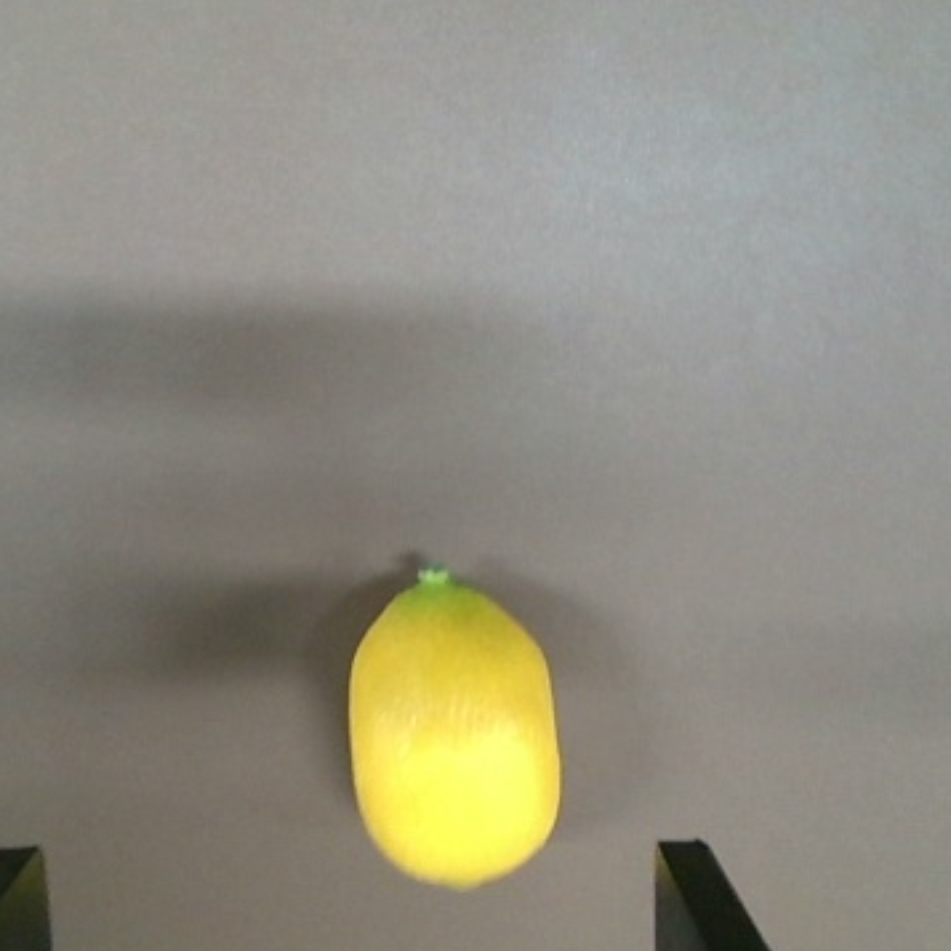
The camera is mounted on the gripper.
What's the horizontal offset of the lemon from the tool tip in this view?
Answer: right 2.0 cm
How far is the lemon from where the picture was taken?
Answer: 26.3 cm
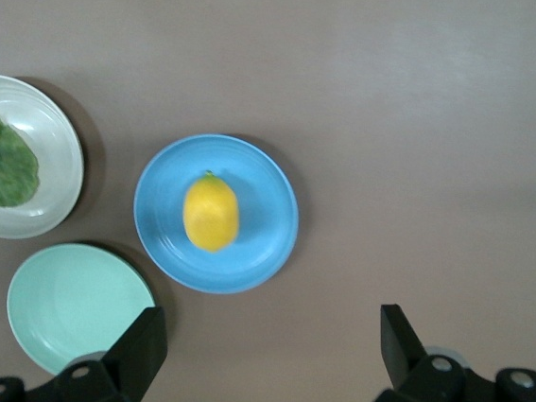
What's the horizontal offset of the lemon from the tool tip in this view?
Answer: left 8.0 cm
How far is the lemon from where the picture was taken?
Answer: 39.3 cm
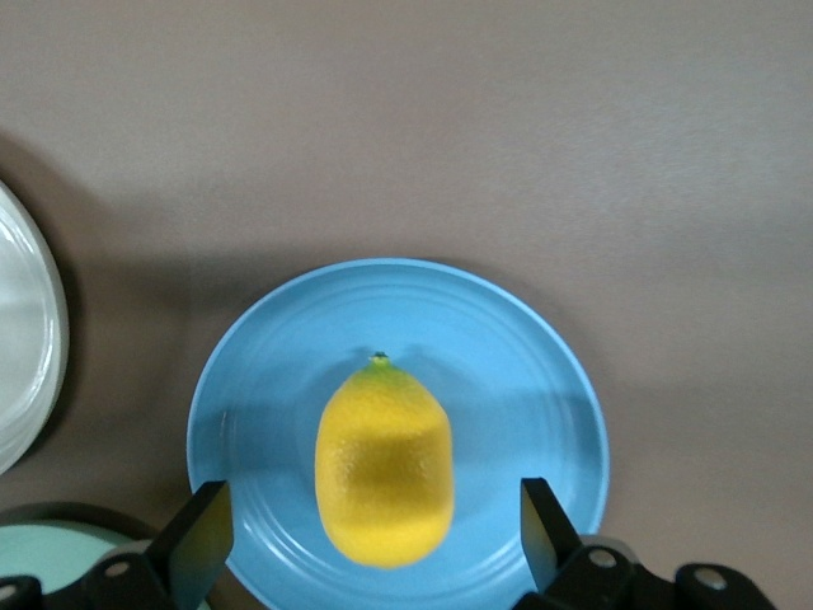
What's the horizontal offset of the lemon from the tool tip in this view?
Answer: right 0.1 cm
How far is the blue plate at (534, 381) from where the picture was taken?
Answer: 22.5 cm
